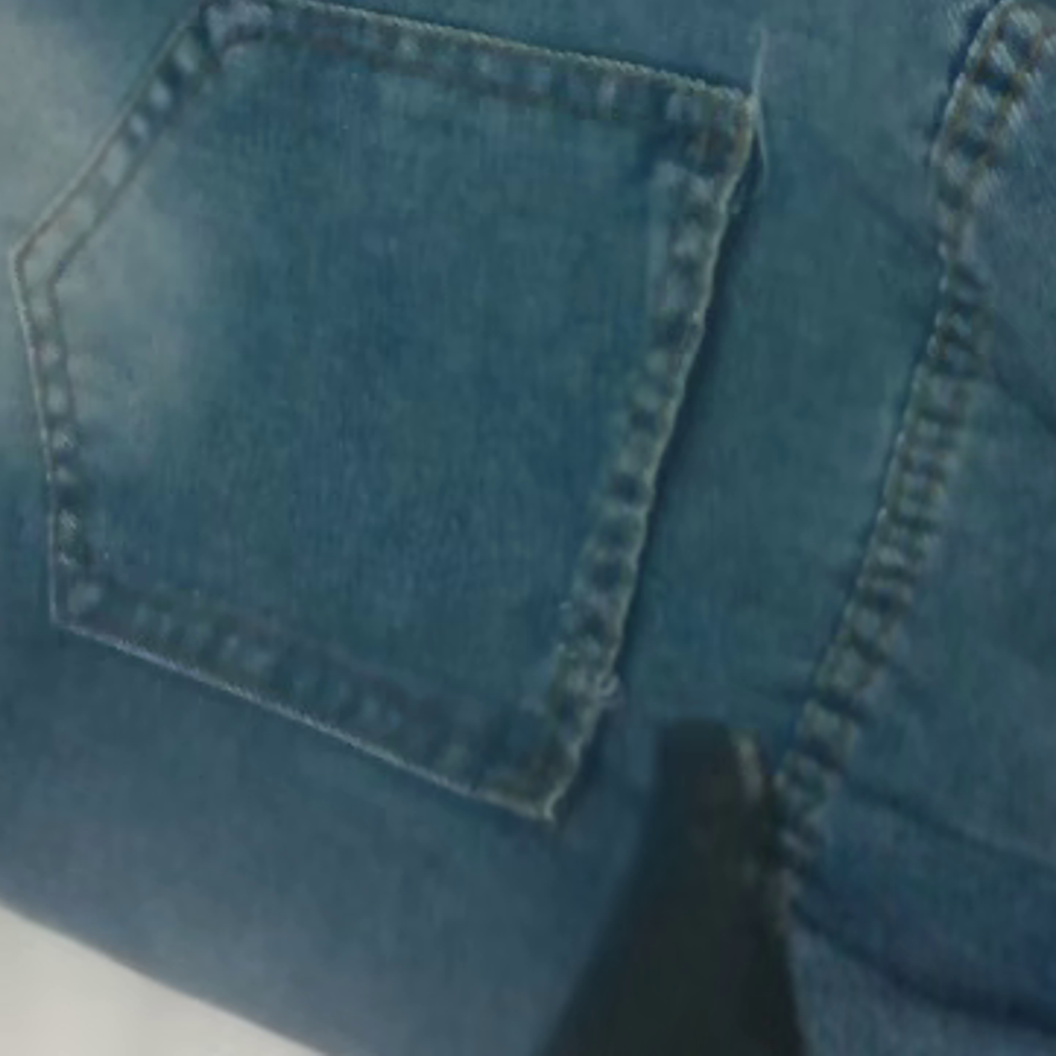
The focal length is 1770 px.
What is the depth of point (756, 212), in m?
0.274
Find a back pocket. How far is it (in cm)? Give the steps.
Pixel: (361, 293)
Edges: (253, 700), (428, 23)
Apparent span = √((428 − 253)² + (700 − 23)²) = 699 px
True span ≈ 12.2 cm
Distance from the camera = focal length × true span / apparent span = 1770 × 12.2 / 699 = 30.9 cm
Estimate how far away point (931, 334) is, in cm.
25.5
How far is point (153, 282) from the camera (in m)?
0.332
